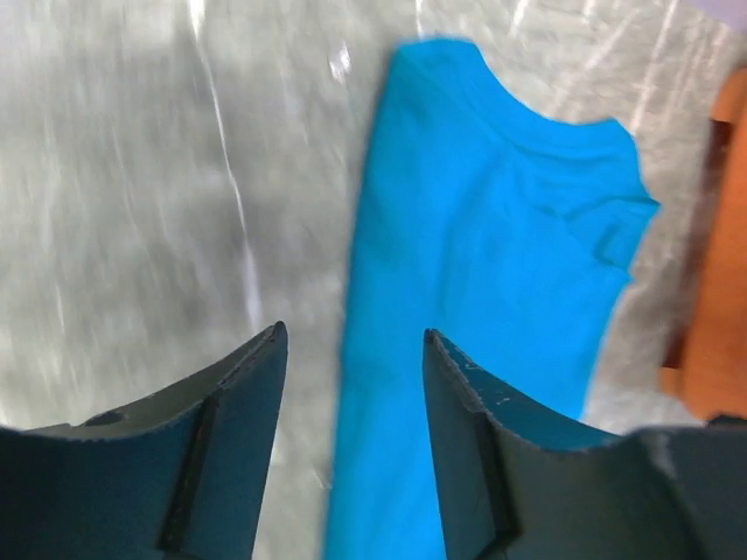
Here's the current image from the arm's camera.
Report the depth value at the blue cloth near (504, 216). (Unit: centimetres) 26.6 centimeters
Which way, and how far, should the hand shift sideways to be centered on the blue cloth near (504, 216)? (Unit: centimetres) right: 8.2 centimeters
